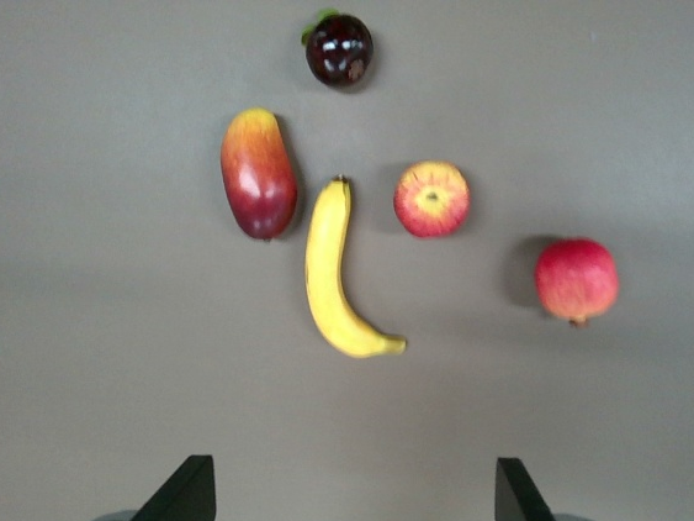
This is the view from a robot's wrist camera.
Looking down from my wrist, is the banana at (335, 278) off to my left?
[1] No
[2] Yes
2
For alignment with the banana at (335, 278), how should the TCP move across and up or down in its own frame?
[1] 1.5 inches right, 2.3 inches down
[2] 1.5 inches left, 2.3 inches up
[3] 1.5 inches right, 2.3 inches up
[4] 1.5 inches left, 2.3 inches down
2
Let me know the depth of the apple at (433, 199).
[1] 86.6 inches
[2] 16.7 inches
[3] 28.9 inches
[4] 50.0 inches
2
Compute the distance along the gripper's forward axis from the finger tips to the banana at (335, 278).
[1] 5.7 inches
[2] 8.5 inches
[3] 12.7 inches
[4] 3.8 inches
3
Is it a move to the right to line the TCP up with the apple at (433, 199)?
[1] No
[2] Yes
2
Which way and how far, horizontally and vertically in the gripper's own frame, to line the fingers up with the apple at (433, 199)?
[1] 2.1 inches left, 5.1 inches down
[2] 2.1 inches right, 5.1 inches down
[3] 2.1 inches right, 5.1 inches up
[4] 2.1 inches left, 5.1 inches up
3
